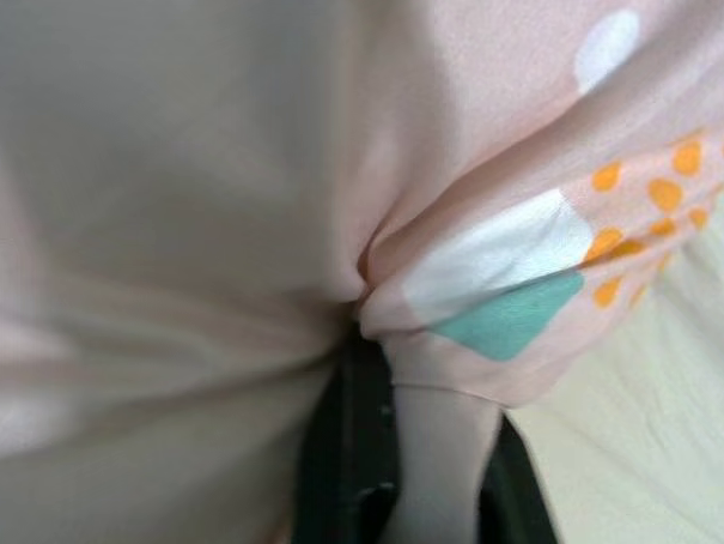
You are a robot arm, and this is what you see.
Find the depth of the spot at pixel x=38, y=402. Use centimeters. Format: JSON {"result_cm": 7.7}
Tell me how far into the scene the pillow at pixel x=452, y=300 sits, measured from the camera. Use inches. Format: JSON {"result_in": 3.0}
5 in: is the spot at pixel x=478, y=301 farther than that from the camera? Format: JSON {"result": false}
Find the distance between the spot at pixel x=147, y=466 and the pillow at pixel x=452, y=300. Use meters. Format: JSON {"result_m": 0.057}
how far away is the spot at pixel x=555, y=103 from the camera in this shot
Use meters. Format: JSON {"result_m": 0.073}
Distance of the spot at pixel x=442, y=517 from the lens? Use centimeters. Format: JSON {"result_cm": 6.1}
